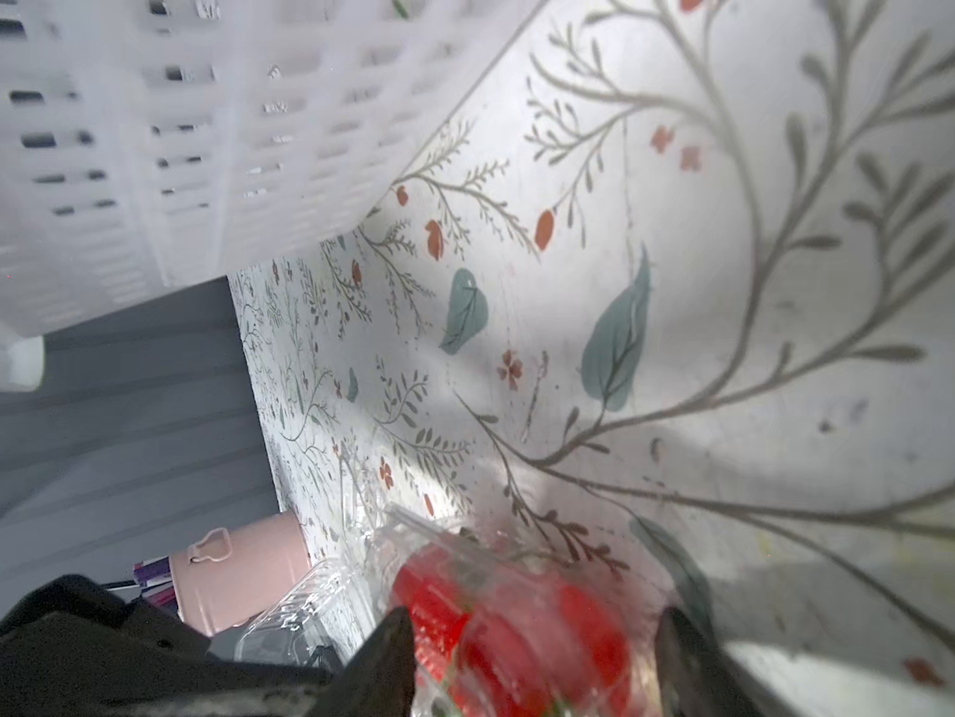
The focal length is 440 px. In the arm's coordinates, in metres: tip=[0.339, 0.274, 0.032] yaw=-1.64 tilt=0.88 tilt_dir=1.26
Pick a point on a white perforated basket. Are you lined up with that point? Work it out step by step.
White perforated basket: pixel (161, 142)
Where the gripper would land if lowered vertically: (540, 633)
Gap right in the picture ≈ -0.048 m
Gap up in the picture ≈ 0.091 m
Picture right, in the arm's axes = (cos(yaw), sin(yaw)) = (cos(-1.64), sin(-1.64)) = (-0.069, -0.998)
Picture up, in the arm's axes = (-sin(yaw), cos(yaw)) = (0.998, -0.069)
Move = gap right × picture right + gap up × picture up = -0.048 × (-0.069, -0.998) + 0.091 × (0.998, -0.069) = (0.094, 0.042) m
Goal = tip + move = (0.339, 0.274) + (0.094, 0.042) = (0.433, 0.316) m
Length of the move = √(0.094² + 0.042²) = 0.103 m
Lined up (within 0.02 m)? 0.103 ≥ 0.02, so no
